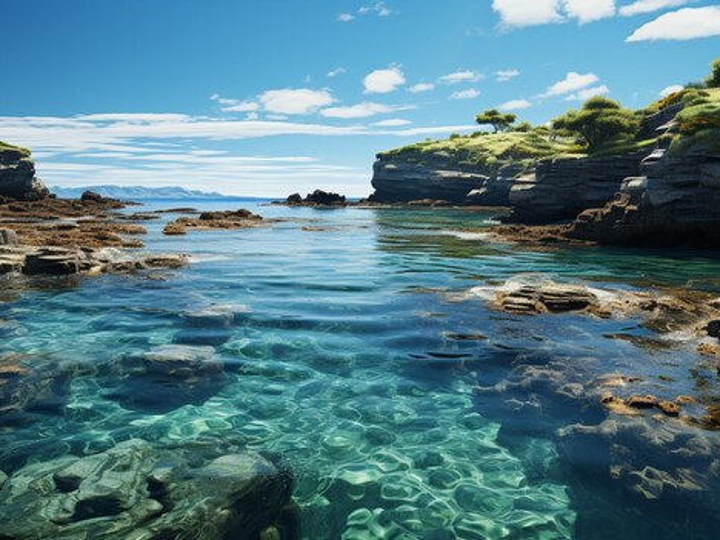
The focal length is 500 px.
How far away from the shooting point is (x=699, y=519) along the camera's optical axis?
18.6 ft

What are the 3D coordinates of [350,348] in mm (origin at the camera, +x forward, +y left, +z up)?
(11672, 252, -1833)

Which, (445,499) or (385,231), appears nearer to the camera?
(445,499)

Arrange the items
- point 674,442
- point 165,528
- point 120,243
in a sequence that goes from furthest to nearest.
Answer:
1. point 120,243
2. point 674,442
3. point 165,528

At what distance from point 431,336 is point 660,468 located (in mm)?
6290

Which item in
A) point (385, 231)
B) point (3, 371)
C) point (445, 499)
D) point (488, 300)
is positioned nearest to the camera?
point (445, 499)

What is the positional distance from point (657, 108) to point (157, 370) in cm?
5601

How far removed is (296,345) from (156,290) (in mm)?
8364

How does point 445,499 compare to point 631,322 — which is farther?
point 631,322

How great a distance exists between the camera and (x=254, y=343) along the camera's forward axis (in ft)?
38.8

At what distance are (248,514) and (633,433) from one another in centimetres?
560

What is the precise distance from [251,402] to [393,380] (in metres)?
2.77

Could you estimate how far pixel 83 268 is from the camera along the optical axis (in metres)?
20.9

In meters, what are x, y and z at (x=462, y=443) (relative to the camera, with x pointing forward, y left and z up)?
(7.44, -1.49, -2.55)

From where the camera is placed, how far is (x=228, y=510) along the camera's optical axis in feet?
18.0

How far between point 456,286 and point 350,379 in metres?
10.2

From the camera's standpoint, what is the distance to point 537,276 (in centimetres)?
2161

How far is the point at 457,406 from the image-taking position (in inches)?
340

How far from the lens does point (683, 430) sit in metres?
7.61

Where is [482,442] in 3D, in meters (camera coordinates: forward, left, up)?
(7.49, -1.79, -2.54)

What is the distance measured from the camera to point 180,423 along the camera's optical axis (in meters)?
7.68

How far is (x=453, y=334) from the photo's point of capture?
41.5 feet

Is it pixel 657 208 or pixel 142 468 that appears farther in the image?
pixel 657 208
